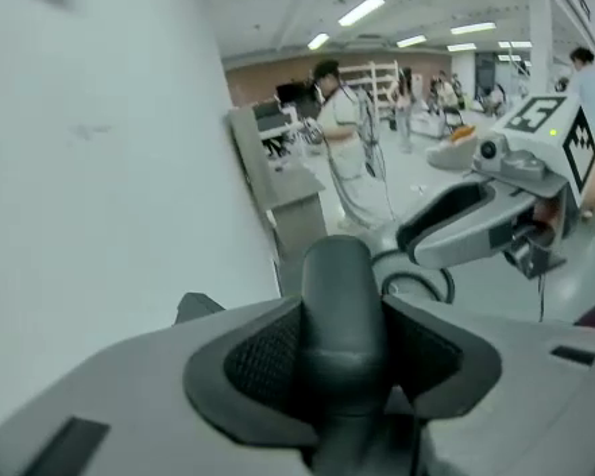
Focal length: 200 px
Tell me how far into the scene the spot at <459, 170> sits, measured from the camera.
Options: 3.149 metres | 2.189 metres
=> 2.189 metres
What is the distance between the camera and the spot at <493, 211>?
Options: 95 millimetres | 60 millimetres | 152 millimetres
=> 95 millimetres
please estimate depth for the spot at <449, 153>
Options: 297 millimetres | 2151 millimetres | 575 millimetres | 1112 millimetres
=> 2151 millimetres
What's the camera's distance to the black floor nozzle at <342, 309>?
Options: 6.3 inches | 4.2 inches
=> 4.2 inches
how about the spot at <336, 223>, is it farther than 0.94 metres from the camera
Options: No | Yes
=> Yes
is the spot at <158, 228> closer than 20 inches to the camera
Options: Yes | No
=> Yes
